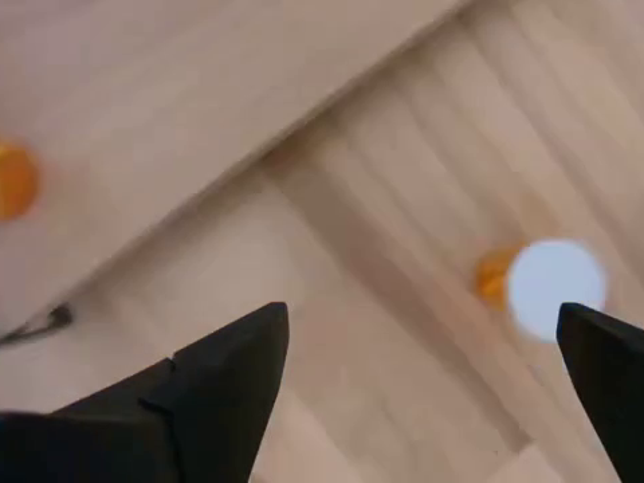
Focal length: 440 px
<question>With respect to the white cap at 556,277, does a rightward slide of the gripper in the camera image move it away from it or toward it? Return JSON.</question>
<answer>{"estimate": "toward it"}</answer>
<question>A crop window starts centred on the image; to move it farther from the white cap at 556,277, should it slide right or left? Return JSON.</question>
<answer>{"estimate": "left"}</answer>
